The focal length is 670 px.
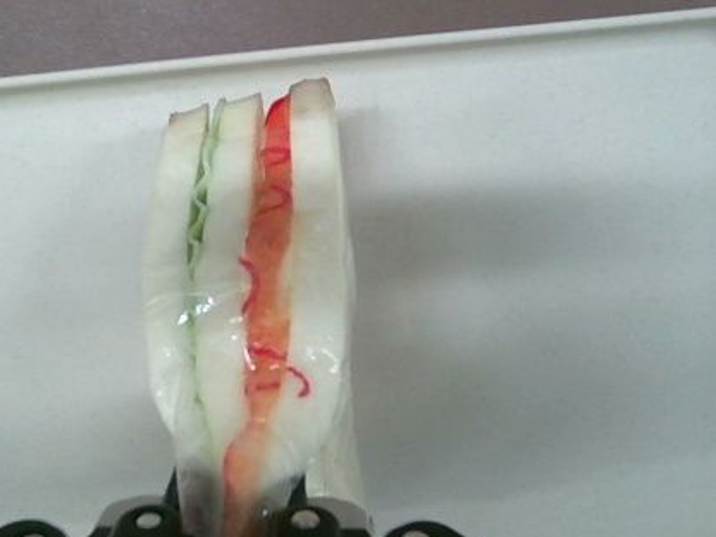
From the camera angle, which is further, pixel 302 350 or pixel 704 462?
pixel 704 462

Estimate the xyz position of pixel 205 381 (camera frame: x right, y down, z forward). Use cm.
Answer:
(-3.1, 2.3, 13.5)

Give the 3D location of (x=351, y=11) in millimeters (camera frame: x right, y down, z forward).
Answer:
(-2, -87, 224)

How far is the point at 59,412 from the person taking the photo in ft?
0.796

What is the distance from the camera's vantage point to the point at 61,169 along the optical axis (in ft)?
0.732

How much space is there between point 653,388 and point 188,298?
19.6 centimetres

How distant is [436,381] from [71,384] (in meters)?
0.136

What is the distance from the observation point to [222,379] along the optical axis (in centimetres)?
13.5

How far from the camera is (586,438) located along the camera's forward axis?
268 millimetres

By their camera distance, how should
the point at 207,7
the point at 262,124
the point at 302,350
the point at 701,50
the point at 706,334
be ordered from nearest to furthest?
the point at 302,350 → the point at 262,124 → the point at 207,7 → the point at 701,50 → the point at 706,334

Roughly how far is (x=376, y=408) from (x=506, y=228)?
83mm

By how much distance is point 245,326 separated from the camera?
0.139 metres

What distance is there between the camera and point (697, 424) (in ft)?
0.890

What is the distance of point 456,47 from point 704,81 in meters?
0.088

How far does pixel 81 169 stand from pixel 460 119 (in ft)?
0.436

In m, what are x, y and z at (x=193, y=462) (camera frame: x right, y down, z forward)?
(-0.033, 0.039, 0.131)

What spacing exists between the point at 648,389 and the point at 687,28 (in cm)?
13.2

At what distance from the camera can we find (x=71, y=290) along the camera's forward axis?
233mm

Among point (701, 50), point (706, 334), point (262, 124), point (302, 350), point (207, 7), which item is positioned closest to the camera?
point (302, 350)

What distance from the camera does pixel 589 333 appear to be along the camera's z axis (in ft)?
0.846

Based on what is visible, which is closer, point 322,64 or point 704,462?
point 322,64

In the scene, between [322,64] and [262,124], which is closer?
[262,124]

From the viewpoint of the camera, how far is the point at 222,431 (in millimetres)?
131
